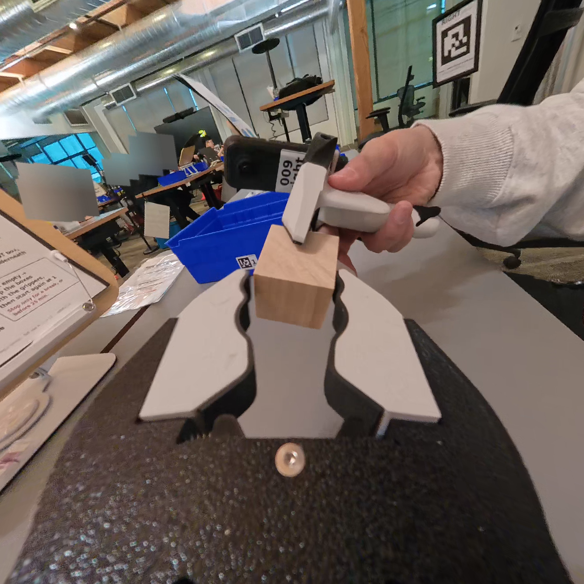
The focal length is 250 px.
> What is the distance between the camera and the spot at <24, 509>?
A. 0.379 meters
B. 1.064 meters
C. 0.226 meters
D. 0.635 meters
C
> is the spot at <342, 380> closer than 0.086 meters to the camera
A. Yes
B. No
A
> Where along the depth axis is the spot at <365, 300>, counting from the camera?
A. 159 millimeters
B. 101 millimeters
B
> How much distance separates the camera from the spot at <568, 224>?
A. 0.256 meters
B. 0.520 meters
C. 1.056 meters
A
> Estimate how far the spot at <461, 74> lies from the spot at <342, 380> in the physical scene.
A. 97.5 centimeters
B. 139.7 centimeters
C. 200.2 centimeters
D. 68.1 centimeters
C
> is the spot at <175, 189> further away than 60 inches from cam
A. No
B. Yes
B
